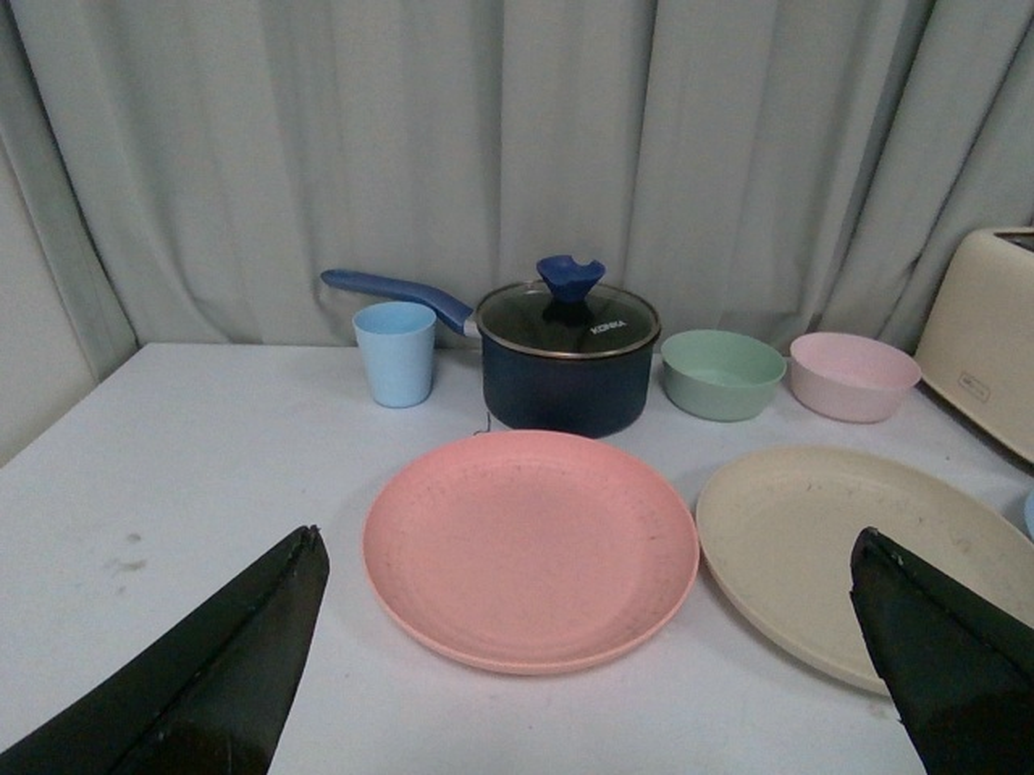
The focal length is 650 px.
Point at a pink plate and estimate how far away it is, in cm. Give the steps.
Position in the image: (530, 546)
Endpoints: (362, 552), (698, 552)
Size in pixels = 698 - 362 = 336 px
True size: about 22.0 cm
Depth = focal length * true size / size in pixels = 650 * 22.0 / 336 = 42.6 cm
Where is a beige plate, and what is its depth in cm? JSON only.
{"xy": [808, 549], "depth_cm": 45.5}
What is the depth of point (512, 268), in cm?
64.8
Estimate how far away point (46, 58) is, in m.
0.534
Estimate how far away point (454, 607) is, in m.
0.412
